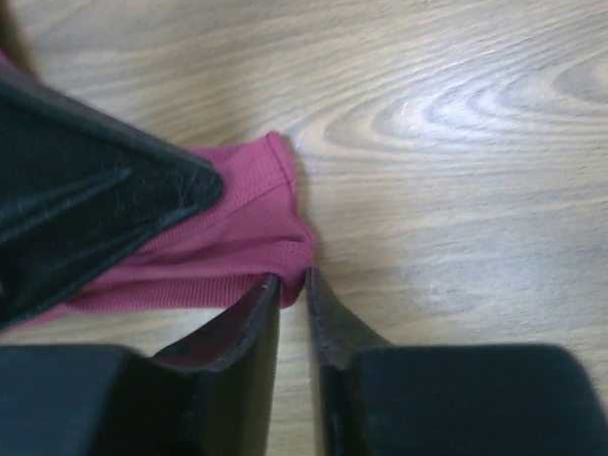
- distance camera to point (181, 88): 16.8 cm
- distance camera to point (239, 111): 16.5 cm
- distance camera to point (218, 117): 16.7 cm
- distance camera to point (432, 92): 15.0 cm
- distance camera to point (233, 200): 15.9 cm
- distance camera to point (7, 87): 8.8 cm
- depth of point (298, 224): 16.1 cm
